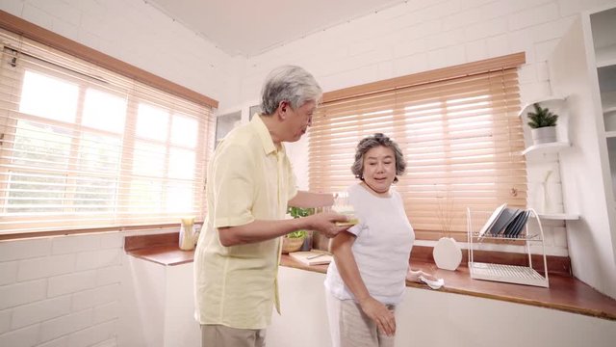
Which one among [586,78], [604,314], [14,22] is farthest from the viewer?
[14,22]

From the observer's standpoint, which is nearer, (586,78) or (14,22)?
(586,78)

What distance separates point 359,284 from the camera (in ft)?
3.51

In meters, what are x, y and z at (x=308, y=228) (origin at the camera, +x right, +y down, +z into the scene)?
(0.00, 0.18, 0.88)

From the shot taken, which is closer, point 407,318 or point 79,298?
point 407,318

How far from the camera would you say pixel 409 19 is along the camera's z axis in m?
2.16

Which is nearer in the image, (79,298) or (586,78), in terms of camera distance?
(586,78)

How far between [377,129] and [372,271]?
1.34 metres

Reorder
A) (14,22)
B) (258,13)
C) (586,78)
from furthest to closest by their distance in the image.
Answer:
(258,13) > (14,22) > (586,78)

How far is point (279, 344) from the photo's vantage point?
5.79 ft

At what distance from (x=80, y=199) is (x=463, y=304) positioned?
2.48 metres

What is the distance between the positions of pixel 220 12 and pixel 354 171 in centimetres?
202

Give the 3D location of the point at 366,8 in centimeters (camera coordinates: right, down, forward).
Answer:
(51, -144, 229)

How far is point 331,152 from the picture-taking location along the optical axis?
2.40 metres

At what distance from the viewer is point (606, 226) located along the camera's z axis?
116 cm

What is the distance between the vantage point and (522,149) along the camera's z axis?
170 centimetres

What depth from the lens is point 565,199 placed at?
1.57 m

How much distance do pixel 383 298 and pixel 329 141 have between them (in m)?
1.54

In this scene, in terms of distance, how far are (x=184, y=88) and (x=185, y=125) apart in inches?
14.2

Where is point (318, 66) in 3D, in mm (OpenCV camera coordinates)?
(99, -1050, 2578)

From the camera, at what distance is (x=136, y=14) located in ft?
7.25

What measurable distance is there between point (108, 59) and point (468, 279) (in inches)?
113

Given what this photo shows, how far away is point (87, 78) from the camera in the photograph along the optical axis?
1.93 metres
